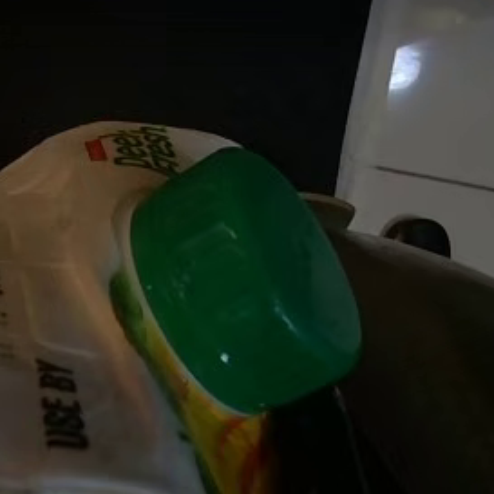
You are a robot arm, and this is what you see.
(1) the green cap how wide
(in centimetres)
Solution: 1.9 cm.
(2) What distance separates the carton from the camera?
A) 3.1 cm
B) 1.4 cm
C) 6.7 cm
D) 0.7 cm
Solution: C
